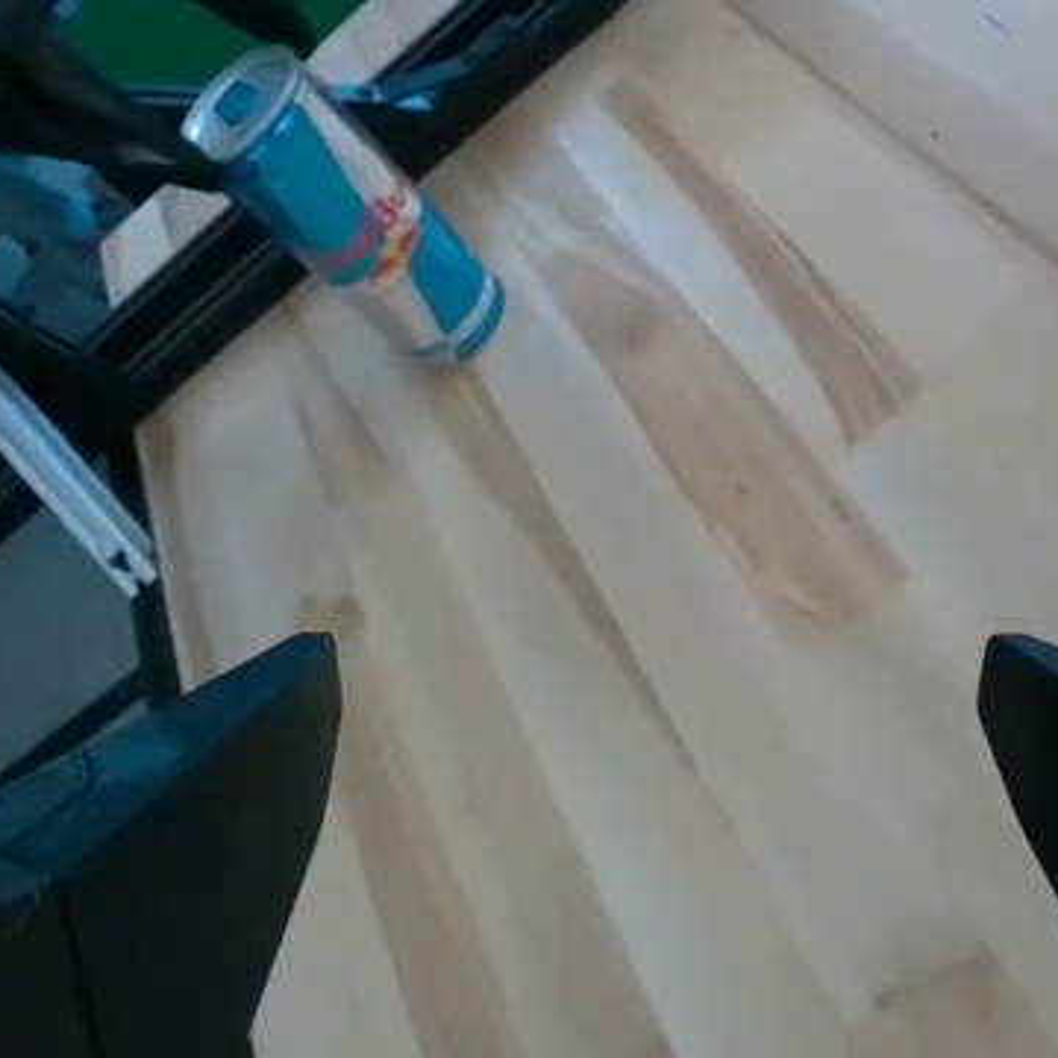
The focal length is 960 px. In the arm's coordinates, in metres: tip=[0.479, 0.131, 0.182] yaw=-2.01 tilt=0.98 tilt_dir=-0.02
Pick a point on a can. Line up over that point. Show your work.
Can: at (315, 180)
Where the gripper would land: (1002, 892)
Offset right in the picture ≈ -0.159 m
Offset up in the picture ≈ 0.227 m
Picture right, in the arm's axes = (cos(yaw), sin(yaw)) = (cos(-2.01), sin(-2.01)) = (-0.425, -0.905)
Picture up, in the arm's axes = (-sin(yaw), cos(yaw)) = (0.905, -0.425)
Move = offset right * picture right + offset up * picture up = -0.159 * (-0.425, -0.905) + 0.227 * (0.905, -0.425) = (0.273, 0.047) m
Target = tip + move = (0.479, 0.131) + (0.273, 0.047) = (0.752, 0.178) m
Distance to move = sqrt(0.273^2 + 0.047^2) = 0.277 m
Already lined up (within 0.02 m)? 0.277 >= 0.02, so no
